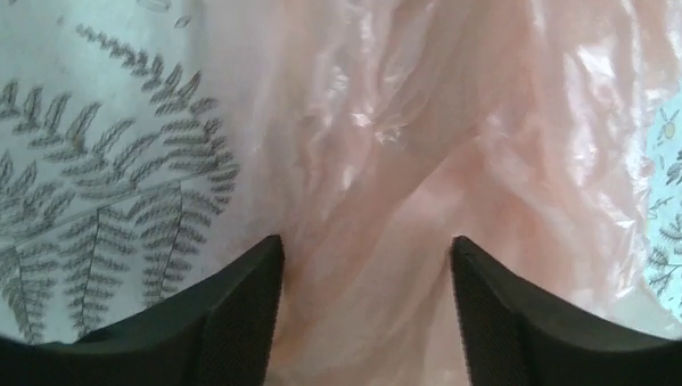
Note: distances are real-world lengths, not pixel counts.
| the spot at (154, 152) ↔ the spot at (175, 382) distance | 9.8 cm. |
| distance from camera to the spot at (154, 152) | 15.5 cm. |
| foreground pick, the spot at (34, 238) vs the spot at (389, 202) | The spot at (34, 238). |
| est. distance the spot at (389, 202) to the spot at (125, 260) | 8.7 cm. |
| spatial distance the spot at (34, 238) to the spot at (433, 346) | 12.7 cm. |
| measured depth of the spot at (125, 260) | 15.7 cm. |
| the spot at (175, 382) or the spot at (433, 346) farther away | The spot at (433, 346). |
